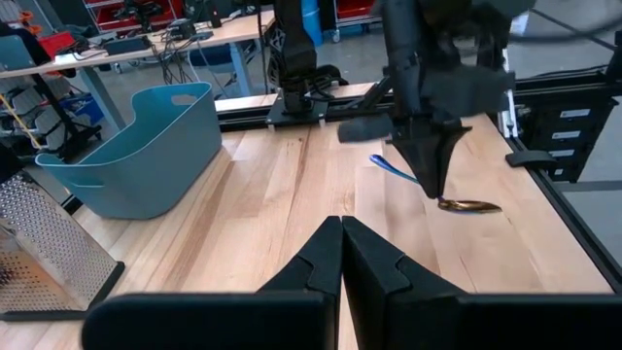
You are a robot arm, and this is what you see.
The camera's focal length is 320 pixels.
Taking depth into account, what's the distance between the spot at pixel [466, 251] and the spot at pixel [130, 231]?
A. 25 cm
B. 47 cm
B. 47 cm
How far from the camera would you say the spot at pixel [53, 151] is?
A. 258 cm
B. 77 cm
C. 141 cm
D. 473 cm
A. 258 cm
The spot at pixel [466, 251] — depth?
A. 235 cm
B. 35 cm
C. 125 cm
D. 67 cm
B. 35 cm
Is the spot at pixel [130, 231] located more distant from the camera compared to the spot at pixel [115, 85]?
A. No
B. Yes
A. No
